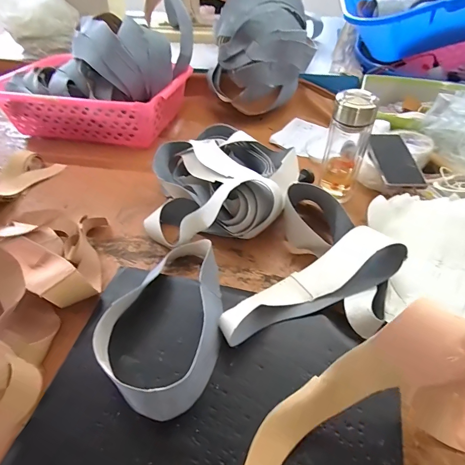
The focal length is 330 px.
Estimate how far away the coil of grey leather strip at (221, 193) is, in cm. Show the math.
Edge pixels: (152, 168), (299, 168)
Actual span ≈ 28.0 cm
Span in pixels = 299 - 152 = 147 px
Depth = focal length × actual span / span in pixels = 330 × 28.0 / 147 = 62.9 cm
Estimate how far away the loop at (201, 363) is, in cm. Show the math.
Edge pixels: (172, 249), (170, 419)
Actual span ≈ 23.0 cm
Span in pixels = √((172 - 170)² + (419 - 249)²) = 170 px
Depth = focal length × actual span / span in pixels = 330 × 23.0 / 170 = 44.6 cm
